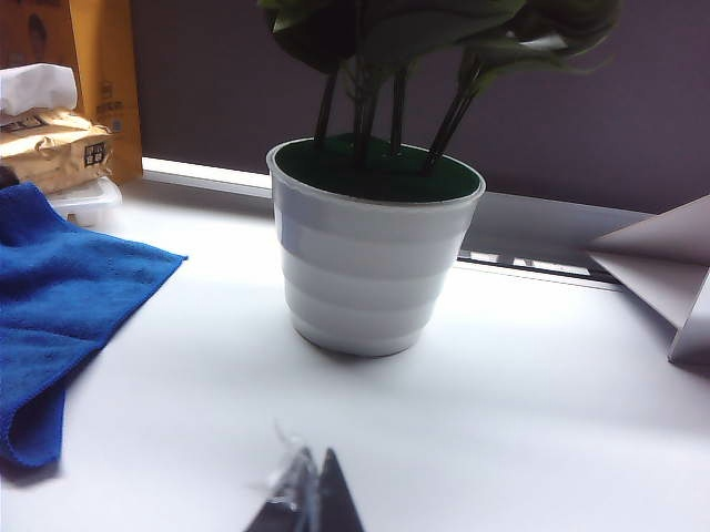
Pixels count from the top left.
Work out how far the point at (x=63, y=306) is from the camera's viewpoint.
39.3 centimetres
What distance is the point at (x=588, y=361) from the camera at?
41.8 centimetres
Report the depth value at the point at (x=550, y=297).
51.1 centimetres
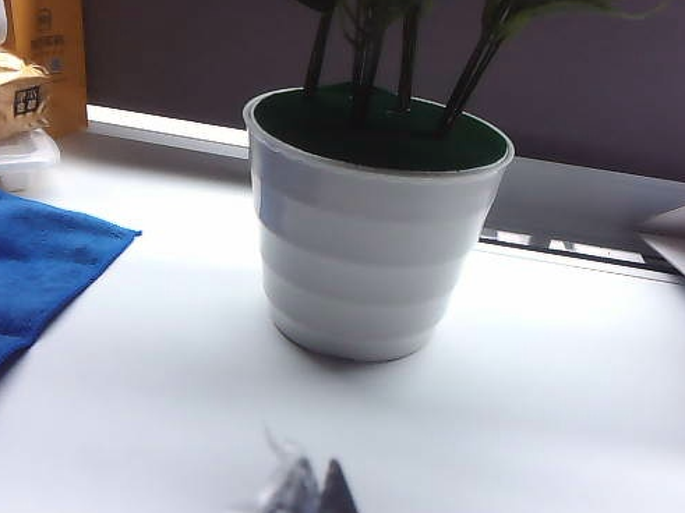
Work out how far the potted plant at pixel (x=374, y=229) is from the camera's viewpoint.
33.1 centimetres
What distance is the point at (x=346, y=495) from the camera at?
30.5 centimetres
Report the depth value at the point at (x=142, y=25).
65.9 centimetres
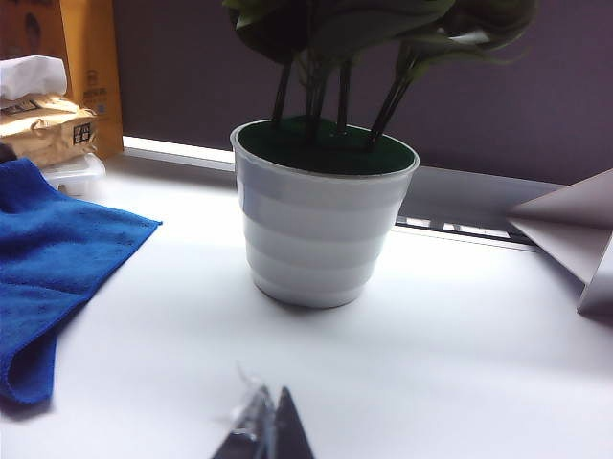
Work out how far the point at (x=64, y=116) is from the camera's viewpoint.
51.3 centimetres
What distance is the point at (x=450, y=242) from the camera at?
54.0 centimetres
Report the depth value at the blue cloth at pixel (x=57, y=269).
38.7 centimetres
